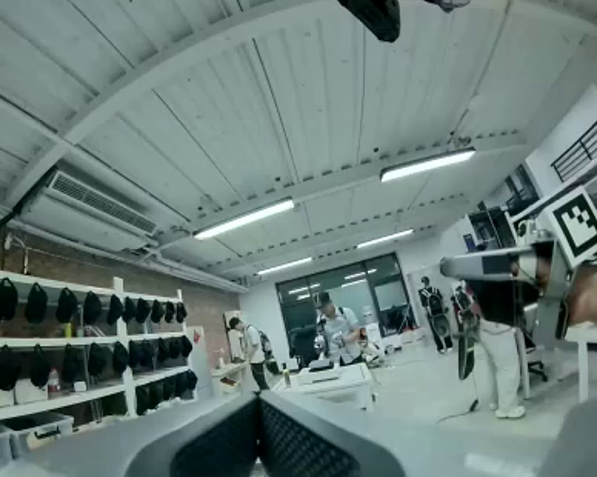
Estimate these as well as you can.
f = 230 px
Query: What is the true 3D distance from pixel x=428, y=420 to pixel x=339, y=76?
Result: 3.01 m
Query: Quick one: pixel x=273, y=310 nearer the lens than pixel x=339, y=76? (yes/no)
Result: No
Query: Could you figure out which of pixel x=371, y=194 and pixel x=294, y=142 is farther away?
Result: Pixel x=371, y=194
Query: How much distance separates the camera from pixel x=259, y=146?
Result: 2.05 m
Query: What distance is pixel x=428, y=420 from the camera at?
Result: 1.74 m
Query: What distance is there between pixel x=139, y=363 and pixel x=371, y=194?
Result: 3.56 m
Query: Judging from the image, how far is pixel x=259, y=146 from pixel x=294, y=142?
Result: 0.32 m
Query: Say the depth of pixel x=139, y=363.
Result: 1.52 m
